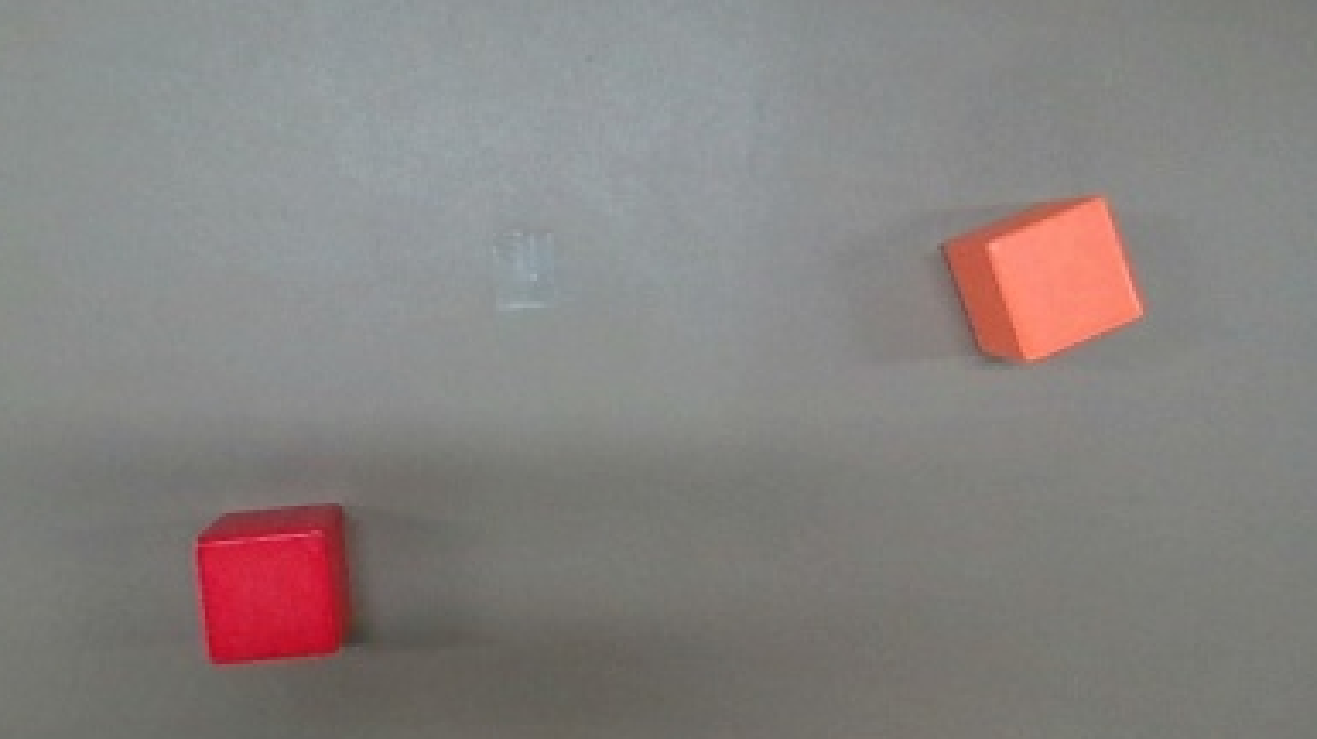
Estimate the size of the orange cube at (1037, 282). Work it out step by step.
Real span ≈ 6.2 cm
Endpoints: (965, 310), (1122, 251)
Span in pixels = √((1122 − 965)² + (310 − 251)²) = 168 px
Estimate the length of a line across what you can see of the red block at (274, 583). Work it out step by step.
Real span ≈ 5.4 cm
Endpoints: (201, 590), (348, 577)
Span in pixels = √((348 − 201)² + (590 − 577)²) = 148 px
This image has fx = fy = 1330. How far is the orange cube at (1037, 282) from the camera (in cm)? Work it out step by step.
Distance = focal length × real span / span in pixels = 1330 × 6.2 / 168 = 49.1 cm
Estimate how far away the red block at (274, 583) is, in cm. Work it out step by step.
Distance = focal length × real span / span in pixels = 1330 × 5.4 / 148 = 48.5 cm
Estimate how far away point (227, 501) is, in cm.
53.8
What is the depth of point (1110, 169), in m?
0.543
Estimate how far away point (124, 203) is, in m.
0.522
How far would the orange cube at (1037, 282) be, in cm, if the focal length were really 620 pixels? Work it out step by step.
Distance = focal length × real span / span in pixels = 620 × 6.2 / 168 = 22.9 cm
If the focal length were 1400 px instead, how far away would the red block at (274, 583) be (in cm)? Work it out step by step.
Distance = focal length × real span / span in pixels = 1400 × 5.4 / 148 = 51.1 cm
